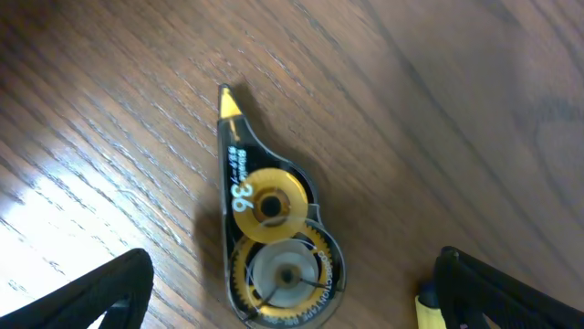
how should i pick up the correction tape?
grip it gently by the sides of its body
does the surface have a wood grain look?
yes, it does
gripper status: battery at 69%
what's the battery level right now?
the battery is at 69%.
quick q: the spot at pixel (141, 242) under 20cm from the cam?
Yes
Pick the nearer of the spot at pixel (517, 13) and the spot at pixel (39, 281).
The spot at pixel (39, 281)
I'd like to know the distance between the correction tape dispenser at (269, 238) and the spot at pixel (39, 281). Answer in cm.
9.0cm
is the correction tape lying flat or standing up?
it's lying flat on its side.
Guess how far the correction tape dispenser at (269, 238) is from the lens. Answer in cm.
11.5cm
